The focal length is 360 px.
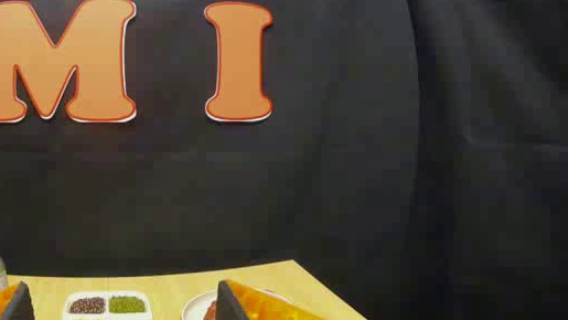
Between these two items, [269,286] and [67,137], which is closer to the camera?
[67,137]

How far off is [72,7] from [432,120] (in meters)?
0.956

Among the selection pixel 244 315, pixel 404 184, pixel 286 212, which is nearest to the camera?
pixel 244 315

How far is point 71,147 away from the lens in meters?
0.683

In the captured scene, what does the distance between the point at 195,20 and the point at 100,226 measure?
0.590 m

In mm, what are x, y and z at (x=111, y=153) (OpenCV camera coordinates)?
(-372, -14, 723)

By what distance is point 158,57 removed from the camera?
72.1 centimetres

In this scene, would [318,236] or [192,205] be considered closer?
[192,205]

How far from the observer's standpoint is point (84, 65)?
65.4cm

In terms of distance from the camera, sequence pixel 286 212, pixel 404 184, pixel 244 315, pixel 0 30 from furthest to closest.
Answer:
pixel 404 184, pixel 286 212, pixel 0 30, pixel 244 315

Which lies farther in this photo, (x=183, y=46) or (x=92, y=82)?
(x=183, y=46)

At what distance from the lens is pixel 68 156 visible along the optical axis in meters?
0.685

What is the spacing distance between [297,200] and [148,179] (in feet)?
1.236

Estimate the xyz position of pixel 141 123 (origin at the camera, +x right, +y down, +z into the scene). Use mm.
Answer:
(-305, -92, 735)

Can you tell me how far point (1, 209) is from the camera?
0.645 metres

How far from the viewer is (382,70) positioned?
3.044 ft

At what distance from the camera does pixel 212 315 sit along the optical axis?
0.597 metres

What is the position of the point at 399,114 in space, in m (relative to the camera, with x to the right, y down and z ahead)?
(0.330, -0.131, 0.959)

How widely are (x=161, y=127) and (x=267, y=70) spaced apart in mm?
291

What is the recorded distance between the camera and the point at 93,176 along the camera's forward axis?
0.716m

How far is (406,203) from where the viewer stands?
3.324 ft

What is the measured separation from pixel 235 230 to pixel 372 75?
56.8cm

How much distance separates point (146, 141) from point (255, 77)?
0.989 ft
